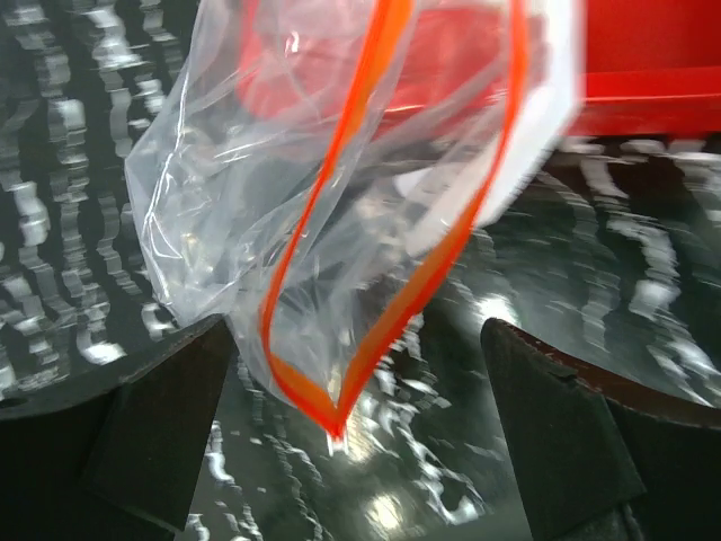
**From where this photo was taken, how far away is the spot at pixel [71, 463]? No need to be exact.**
I'd estimate 3 in.

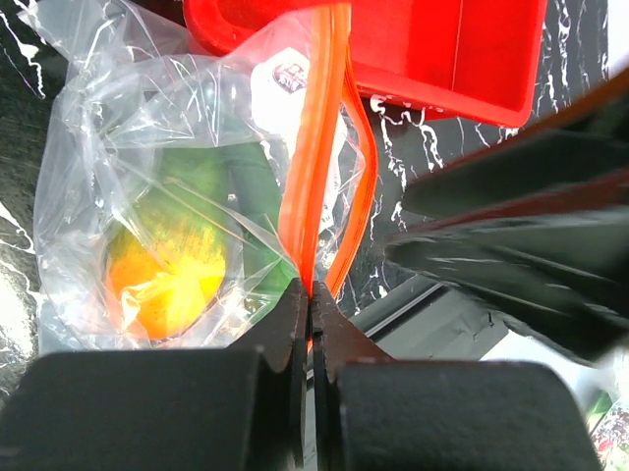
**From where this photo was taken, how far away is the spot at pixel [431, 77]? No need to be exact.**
I'd estimate 14 in.

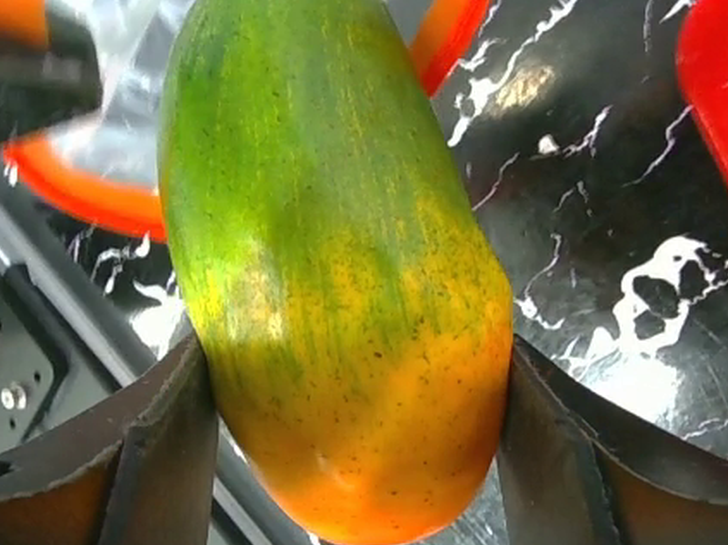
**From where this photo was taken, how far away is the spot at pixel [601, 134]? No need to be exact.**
I'd estimate 9 in.

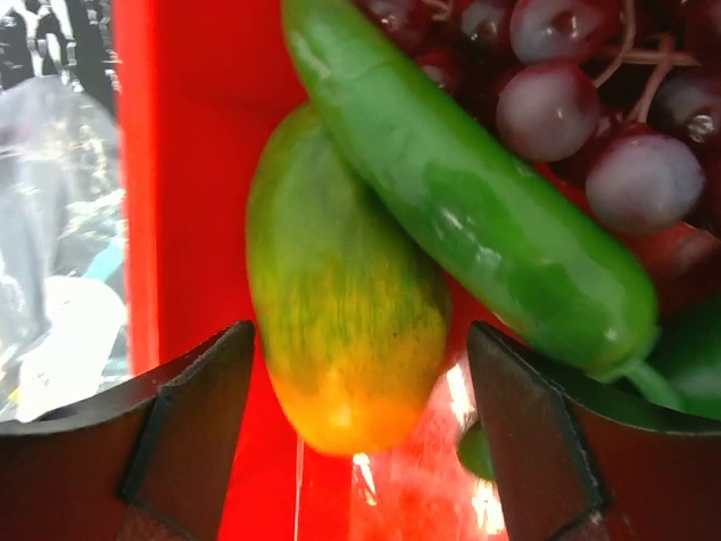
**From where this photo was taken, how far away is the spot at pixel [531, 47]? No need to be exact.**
I'd estimate 4 in.

